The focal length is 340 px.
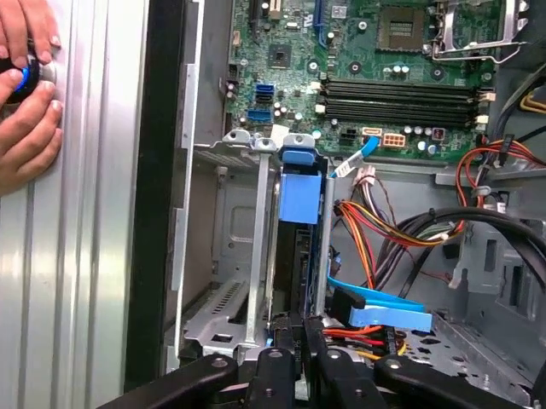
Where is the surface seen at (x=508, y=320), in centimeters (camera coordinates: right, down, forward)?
(18.1, 8.7, 25.7)

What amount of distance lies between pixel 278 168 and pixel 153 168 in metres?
0.069

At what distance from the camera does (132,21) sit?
1.144 feet

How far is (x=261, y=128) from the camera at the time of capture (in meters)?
0.324

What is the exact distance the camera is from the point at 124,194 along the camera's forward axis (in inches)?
14.08

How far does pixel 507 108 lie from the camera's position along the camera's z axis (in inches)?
11.66

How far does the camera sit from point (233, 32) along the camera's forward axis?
32.4cm

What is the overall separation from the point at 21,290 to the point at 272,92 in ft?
1.141

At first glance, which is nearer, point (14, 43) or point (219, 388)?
point (219, 388)

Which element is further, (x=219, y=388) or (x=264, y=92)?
(x=264, y=92)

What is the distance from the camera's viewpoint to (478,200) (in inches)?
11.47

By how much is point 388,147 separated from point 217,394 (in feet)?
0.897

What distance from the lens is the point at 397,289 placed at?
33.0 centimetres

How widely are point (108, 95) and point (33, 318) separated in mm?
259

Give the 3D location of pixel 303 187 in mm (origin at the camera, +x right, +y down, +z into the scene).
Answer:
(17, -11, 185)

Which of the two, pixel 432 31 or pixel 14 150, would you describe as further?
pixel 14 150

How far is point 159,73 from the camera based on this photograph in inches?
6.73
